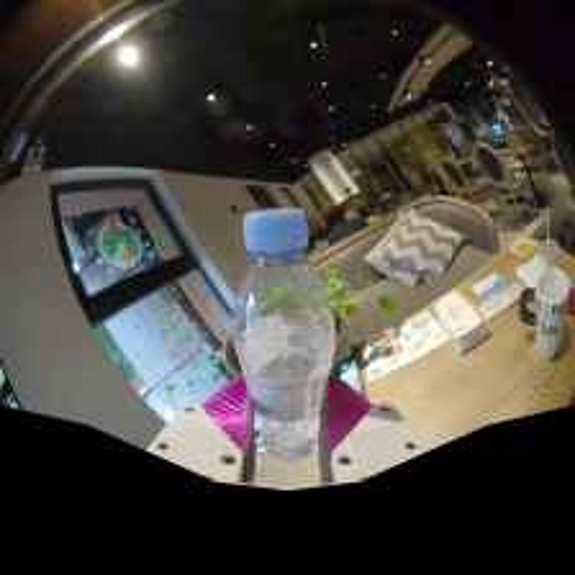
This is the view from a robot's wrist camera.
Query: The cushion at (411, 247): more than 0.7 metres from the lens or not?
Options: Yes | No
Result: Yes
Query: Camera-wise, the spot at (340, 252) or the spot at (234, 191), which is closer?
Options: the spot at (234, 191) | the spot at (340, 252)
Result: the spot at (340, 252)
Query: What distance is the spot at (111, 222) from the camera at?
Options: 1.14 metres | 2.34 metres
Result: 1.14 metres
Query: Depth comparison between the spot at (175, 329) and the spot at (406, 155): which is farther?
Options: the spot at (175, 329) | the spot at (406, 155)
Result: the spot at (406, 155)
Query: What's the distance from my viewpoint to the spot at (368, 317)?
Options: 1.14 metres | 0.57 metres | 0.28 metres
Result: 1.14 metres
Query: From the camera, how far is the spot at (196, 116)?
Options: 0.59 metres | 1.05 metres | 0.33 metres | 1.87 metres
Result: 1.87 metres
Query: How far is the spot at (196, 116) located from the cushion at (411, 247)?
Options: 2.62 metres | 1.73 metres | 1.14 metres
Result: 2.62 metres
